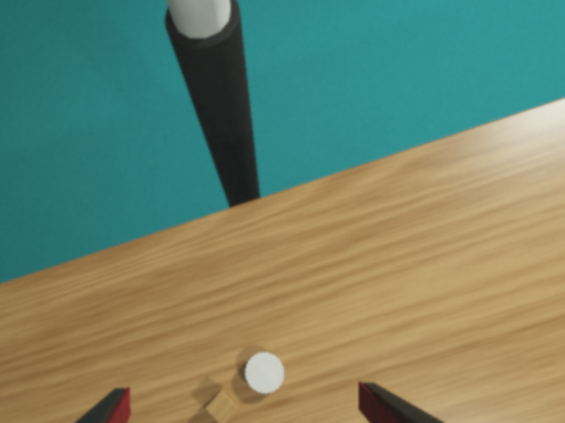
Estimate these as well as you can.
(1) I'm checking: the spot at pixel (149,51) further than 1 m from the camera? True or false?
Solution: True.
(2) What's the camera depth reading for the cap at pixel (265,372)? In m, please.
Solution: 0.34 m.
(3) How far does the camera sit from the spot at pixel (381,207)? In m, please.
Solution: 0.41 m.
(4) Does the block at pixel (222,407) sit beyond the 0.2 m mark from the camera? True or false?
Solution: True.
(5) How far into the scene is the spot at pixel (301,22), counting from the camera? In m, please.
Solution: 1.52 m.
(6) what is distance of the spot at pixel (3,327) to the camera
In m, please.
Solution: 0.36 m.
